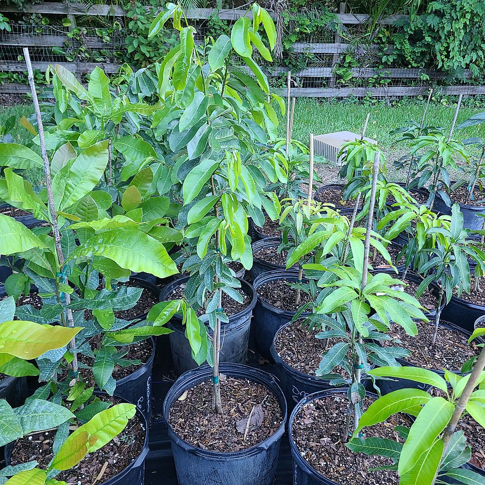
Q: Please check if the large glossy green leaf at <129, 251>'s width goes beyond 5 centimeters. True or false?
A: True
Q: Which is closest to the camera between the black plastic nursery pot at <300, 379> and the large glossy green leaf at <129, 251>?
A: The large glossy green leaf
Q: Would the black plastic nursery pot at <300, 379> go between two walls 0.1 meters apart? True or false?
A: False
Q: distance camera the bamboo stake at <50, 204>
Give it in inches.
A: 51 inches
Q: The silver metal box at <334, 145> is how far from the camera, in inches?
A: 141 inches
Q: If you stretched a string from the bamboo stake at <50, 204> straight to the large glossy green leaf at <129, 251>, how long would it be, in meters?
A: 0.22 meters
